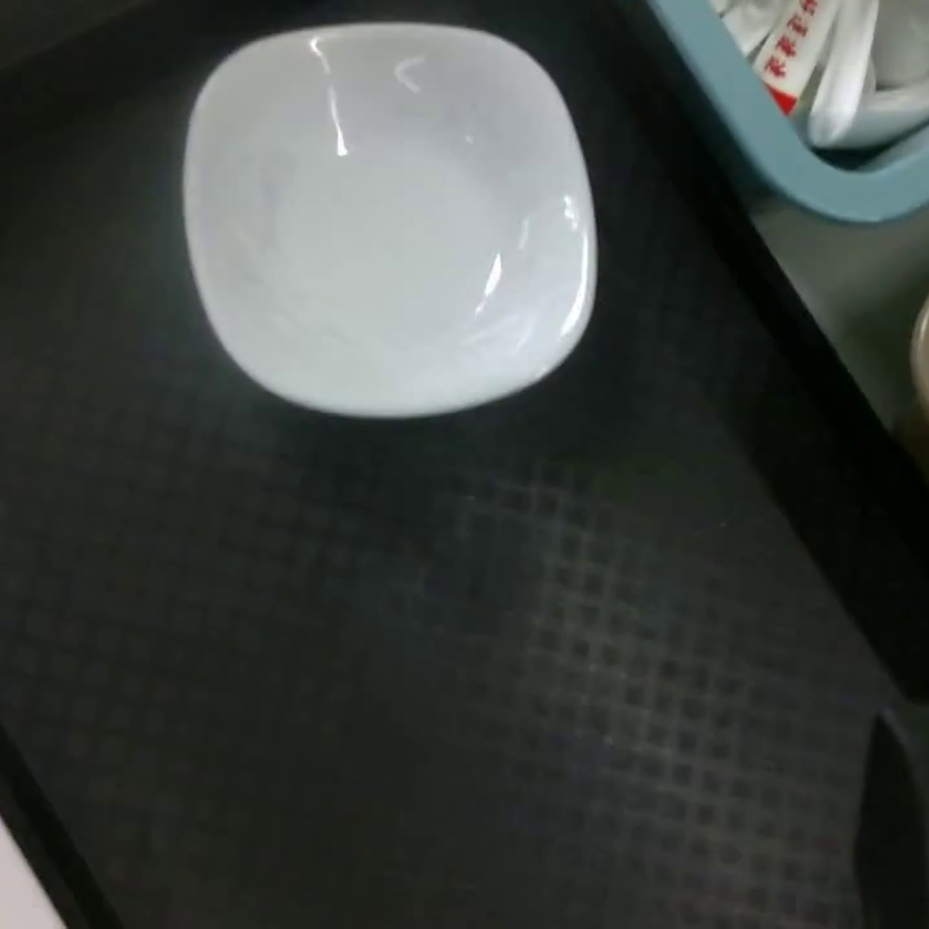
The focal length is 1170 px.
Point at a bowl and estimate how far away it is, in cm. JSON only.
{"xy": [395, 249], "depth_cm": 39.1}
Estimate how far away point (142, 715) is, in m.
0.363
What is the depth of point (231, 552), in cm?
37.4
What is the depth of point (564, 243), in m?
0.382
